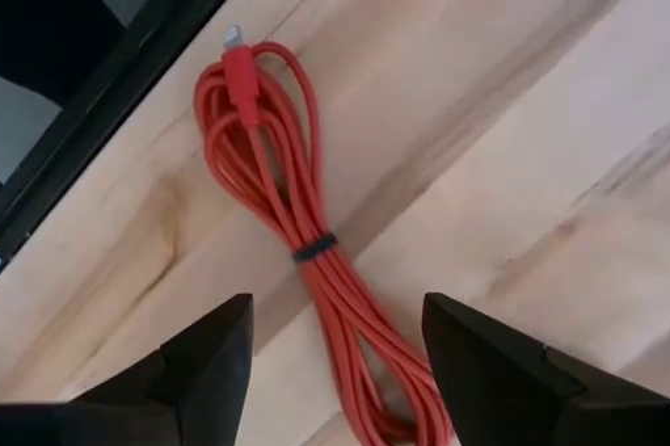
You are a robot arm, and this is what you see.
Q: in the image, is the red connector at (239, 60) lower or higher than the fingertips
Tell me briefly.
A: The red connector at (239, 60) is higher in the image.
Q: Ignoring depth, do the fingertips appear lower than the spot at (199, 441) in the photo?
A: No.
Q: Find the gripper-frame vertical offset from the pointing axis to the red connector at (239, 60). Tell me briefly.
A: Move 60 mm up.
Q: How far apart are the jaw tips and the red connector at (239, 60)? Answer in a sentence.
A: The red connector at (239, 60) lies roughly 77 mm from the fingertips.
